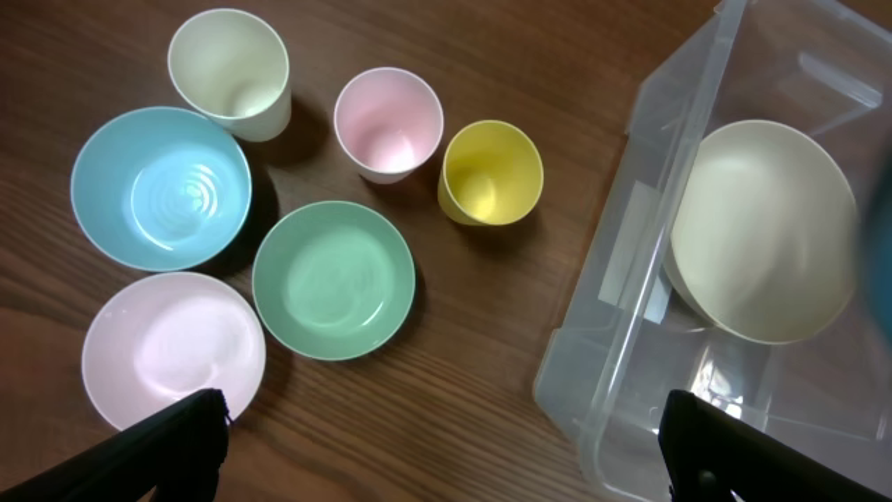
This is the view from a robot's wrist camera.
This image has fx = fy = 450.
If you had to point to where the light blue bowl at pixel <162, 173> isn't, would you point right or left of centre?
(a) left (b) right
(b)
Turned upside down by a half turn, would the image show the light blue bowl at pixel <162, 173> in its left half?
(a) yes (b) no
(b)
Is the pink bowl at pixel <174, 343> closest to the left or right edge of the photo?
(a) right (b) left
(b)
